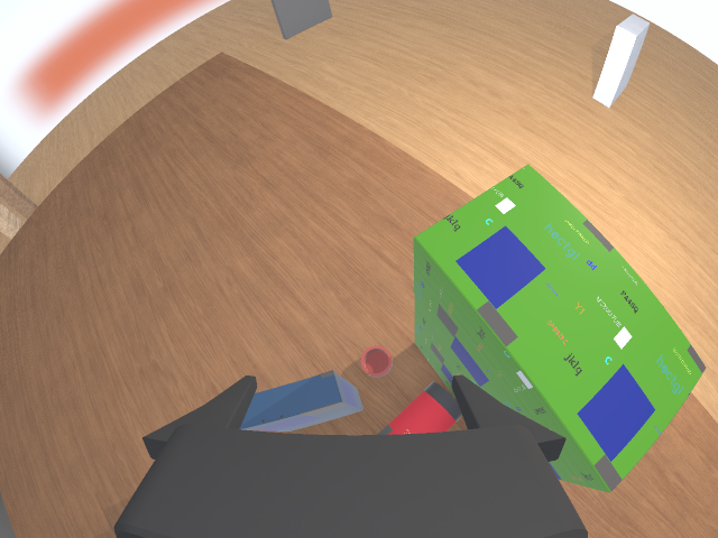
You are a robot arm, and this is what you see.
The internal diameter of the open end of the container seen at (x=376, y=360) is 3.0 centimeters.
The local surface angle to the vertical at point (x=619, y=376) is 90°.
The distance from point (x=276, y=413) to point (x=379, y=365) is 16.3 centimeters.
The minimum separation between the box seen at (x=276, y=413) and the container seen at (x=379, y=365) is 2.1 centimeters.
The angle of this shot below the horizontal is 62°.
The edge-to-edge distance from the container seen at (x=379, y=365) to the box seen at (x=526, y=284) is 3.3 centimeters.
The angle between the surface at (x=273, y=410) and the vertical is 90°.
